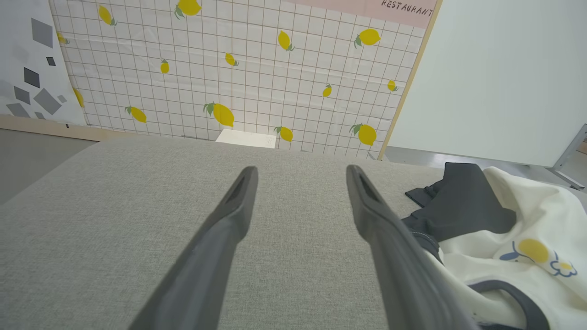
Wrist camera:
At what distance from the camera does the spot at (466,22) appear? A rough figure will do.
About 84 centimeters from the camera.
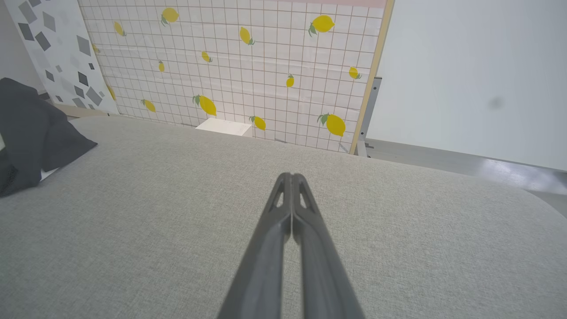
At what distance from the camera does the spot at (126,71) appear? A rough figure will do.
About 97 centimeters from the camera.
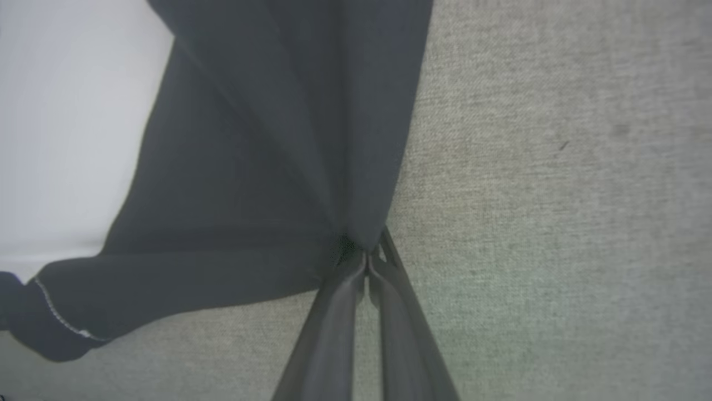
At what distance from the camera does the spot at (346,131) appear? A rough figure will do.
About 10 centimeters from the camera.
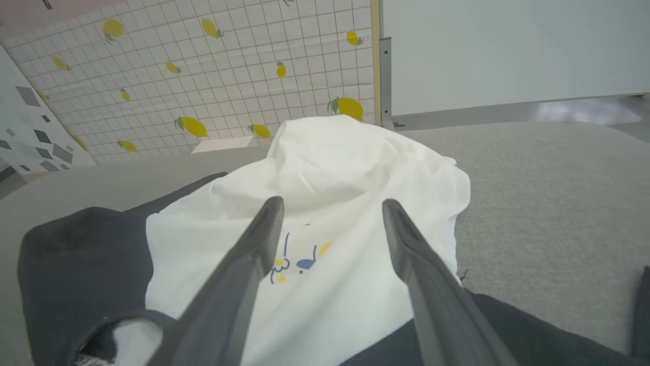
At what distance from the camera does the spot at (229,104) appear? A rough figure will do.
About 83 centimeters from the camera.
